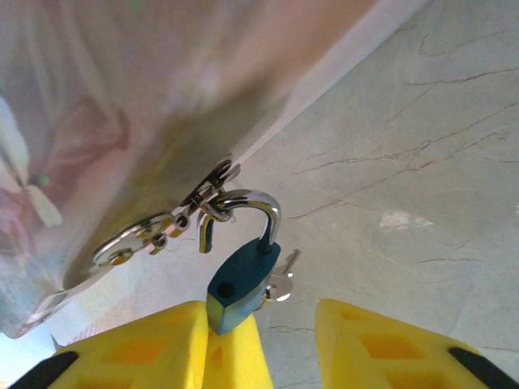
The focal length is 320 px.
[request] How far forward, along the gripper's axis, is the padlock at (242, 279) from the tips of the jaws? Roughly is fine.
[reply] 1 centimeter
[request] Is the padlock at (242, 279) on the gripper's line, within 2 centimeters?
(1) No
(2) Yes
[reply] 2
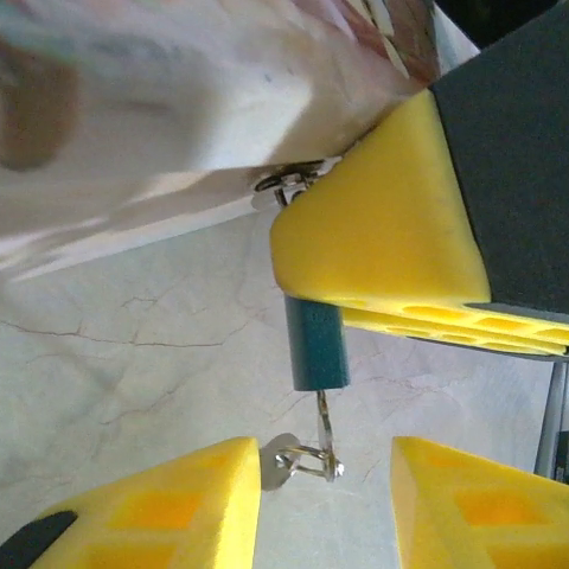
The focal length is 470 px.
[request] Is the small blue-bodied padlock at (317, 344) on the gripper's line, within 4 centimeters?
(1) Yes
(2) No
[reply] 1
